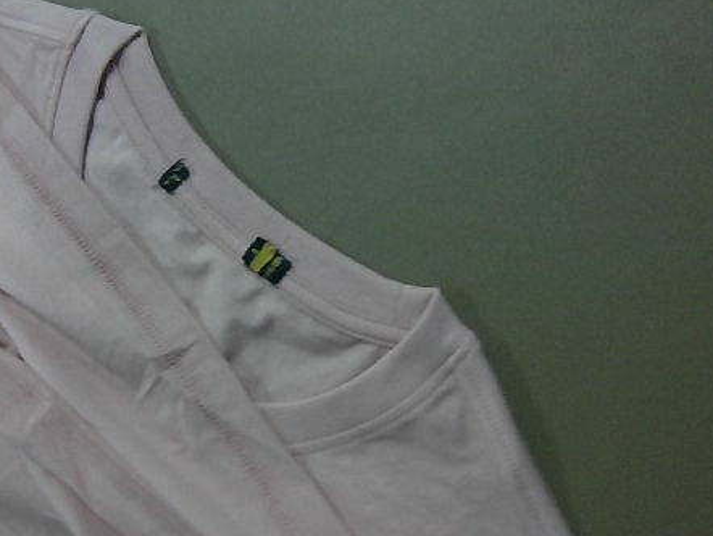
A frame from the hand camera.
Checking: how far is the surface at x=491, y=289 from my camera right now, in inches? 10.3 inches
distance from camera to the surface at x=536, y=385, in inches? 10.2 inches
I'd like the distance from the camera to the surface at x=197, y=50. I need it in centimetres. 28.1 centimetres
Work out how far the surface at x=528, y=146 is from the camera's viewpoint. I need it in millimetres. 258 millimetres
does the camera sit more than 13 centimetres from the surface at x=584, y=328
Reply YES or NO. YES
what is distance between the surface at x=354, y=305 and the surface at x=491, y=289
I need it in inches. 1.9 inches
